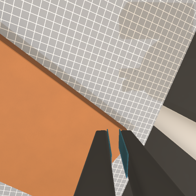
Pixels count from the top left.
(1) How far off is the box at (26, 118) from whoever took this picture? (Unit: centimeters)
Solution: 16.2 cm.
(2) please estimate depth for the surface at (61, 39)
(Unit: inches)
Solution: 7.0 in.
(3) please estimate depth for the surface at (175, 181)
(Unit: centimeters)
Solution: 52.7 cm.
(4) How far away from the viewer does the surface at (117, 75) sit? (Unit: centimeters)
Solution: 20.0 cm.
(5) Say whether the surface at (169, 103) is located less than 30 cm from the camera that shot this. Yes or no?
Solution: No.
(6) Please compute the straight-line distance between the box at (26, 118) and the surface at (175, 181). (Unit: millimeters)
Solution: 589 mm.
